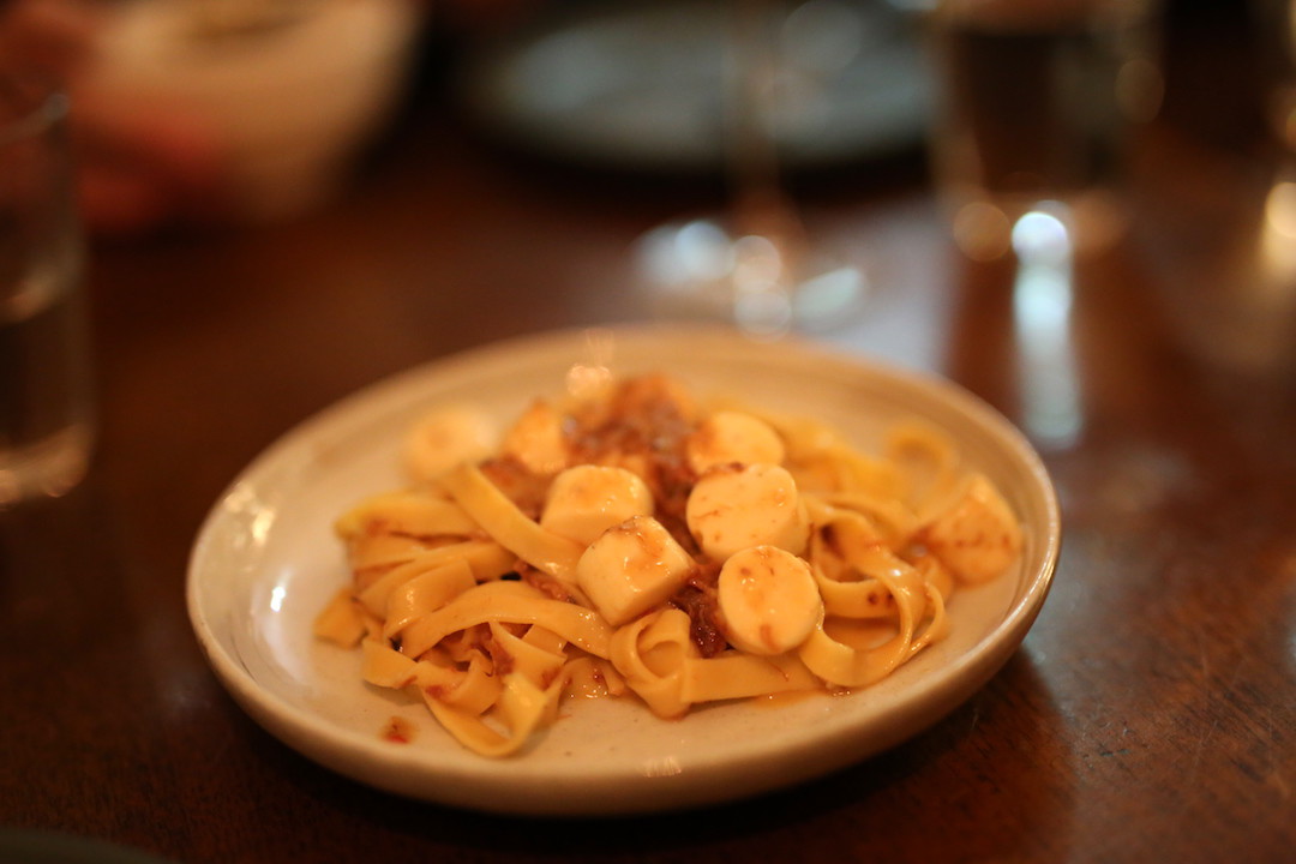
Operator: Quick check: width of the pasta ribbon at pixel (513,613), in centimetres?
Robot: 1.0 centimetres
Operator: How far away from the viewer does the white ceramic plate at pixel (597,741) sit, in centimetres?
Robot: 44.6 centimetres
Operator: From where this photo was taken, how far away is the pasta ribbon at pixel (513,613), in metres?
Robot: 0.474 metres
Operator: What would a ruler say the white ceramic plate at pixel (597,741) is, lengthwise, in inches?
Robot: 8.4 inches
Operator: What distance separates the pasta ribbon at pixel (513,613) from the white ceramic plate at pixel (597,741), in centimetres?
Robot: 4.5 centimetres
